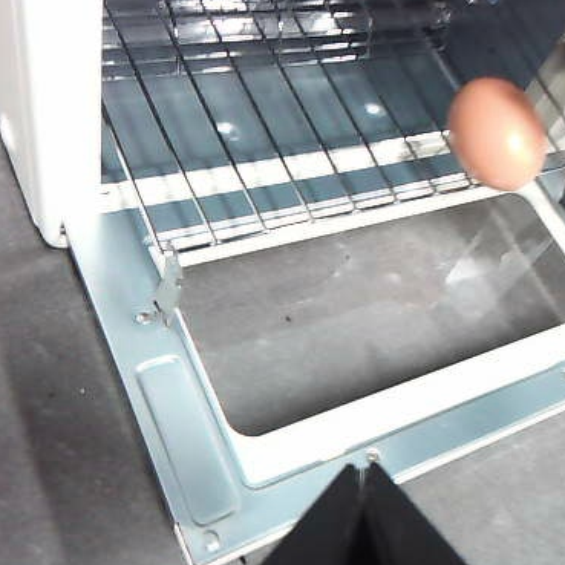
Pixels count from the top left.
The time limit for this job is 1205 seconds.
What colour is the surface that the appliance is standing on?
Grey
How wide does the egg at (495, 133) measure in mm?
I'd say 41 millimeters.
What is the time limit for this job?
1205 seconds
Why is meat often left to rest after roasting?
Resting helps the meat keep its juices when it is cut.
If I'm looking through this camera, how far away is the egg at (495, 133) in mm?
The depth is 311 millimeters.
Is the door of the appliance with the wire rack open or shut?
Open
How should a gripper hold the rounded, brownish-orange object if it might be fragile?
Gently, with light pressure
